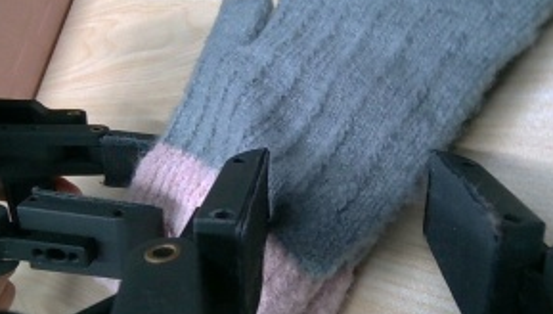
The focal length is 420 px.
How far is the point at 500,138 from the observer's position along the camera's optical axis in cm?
10.2

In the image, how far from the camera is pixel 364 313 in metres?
0.11

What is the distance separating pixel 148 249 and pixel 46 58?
380mm

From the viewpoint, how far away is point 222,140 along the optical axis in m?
0.14

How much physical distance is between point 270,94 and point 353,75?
0.03 meters

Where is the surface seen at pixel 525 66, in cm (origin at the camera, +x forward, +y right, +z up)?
(10.3, 6.5, 2.4)

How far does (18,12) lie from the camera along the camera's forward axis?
362 mm

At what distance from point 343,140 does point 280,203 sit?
27 millimetres

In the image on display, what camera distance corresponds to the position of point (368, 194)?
11.1 cm

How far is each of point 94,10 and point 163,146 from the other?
24.6cm

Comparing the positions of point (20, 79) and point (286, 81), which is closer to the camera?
point (286, 81)

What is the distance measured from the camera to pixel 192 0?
9.38 inches

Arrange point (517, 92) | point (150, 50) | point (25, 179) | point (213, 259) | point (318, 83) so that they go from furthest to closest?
point (150, 50), point (25, 179), point (318, 83), point (517, 92), point (213, 259)

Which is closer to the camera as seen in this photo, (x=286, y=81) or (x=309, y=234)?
(x=309, y=234)

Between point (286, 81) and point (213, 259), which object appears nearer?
point (213, 259)

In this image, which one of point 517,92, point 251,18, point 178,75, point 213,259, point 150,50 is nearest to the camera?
point 213,259

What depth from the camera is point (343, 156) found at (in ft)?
0.39

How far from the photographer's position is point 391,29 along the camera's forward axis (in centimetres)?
12.3

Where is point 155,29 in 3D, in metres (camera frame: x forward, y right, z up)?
(0.259, -0.073, 0.078)

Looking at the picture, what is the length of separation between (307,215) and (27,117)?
13.8cm

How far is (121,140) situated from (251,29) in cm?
6.9

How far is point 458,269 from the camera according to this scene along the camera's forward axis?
0.07 metres

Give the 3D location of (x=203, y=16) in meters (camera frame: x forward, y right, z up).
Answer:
(0.224, -0.038, 0.075)
